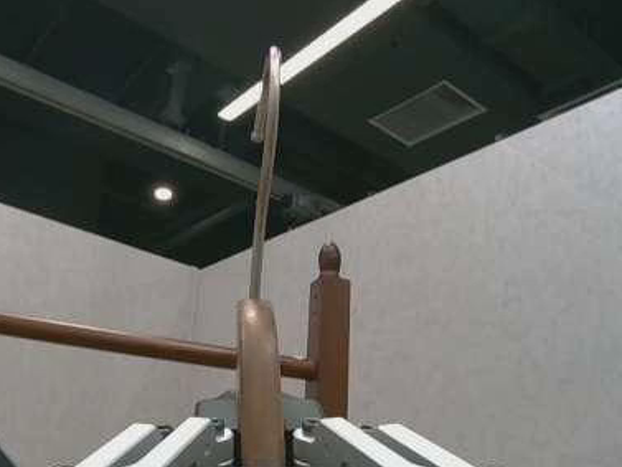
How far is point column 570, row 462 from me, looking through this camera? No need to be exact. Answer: 4 ft
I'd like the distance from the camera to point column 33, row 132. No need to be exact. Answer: 19 ft
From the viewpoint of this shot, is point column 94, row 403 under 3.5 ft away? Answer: no
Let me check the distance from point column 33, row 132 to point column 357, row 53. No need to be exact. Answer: 11 ft
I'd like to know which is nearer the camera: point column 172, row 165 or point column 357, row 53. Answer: point column 357, row 53
